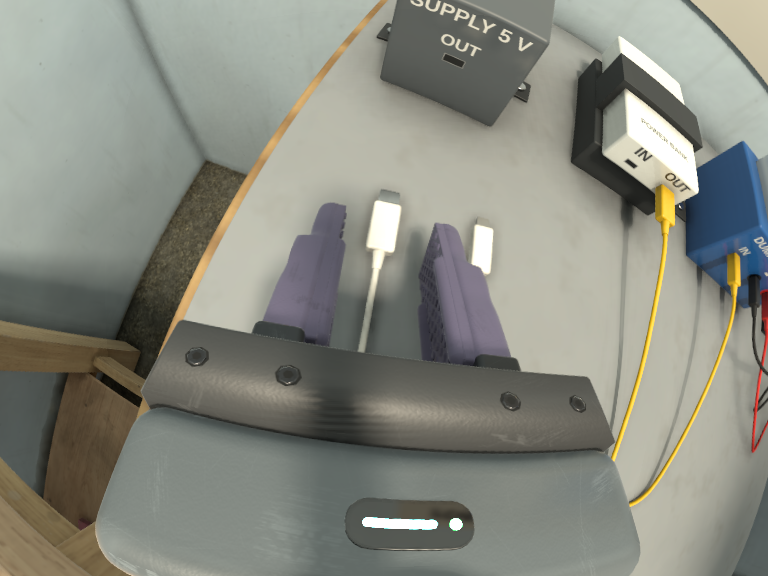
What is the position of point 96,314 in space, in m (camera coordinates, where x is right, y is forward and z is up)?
(-0.780, 0.742, -0.072)

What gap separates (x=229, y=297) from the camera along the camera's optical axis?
18.4 centimetres

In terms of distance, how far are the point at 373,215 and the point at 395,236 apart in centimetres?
1.7

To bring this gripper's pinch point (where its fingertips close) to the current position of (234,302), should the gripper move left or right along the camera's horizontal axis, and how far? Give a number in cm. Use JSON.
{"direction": "left", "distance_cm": 8.3}

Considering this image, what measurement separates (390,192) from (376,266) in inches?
1.83

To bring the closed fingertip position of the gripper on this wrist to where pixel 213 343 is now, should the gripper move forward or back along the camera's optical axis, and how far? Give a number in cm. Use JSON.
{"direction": "back", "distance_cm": 9.0}

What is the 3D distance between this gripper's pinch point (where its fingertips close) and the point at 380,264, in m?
0.042

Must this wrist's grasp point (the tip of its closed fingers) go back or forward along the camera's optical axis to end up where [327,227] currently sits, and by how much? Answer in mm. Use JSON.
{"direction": "back", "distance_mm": 29}

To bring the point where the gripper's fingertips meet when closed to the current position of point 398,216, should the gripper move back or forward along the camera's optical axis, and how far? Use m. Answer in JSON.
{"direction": "forward", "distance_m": 0.047}

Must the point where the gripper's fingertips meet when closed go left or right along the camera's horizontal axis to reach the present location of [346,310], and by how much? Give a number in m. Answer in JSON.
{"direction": "left", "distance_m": 0.021}

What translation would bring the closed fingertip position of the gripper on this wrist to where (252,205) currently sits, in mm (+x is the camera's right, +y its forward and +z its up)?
(-78, 44, 29)

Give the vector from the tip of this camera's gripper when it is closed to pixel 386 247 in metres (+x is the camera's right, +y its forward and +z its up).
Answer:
(0.001, 0.042, 0.002)

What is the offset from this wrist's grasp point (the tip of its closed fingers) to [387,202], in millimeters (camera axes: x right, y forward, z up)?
(2, 48, 29)

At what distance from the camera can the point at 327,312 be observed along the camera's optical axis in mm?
91

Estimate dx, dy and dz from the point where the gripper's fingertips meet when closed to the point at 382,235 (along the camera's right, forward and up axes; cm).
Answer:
(-0.1, 4.3, 0.9)

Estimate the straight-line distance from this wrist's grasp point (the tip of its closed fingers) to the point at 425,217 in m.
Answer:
0.068

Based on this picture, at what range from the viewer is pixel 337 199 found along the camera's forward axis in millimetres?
205

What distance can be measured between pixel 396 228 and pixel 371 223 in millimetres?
14

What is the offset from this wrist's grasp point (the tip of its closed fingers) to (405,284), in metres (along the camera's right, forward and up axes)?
(0.012, 0.048, -0.018)

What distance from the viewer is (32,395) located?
52.6 centimetres
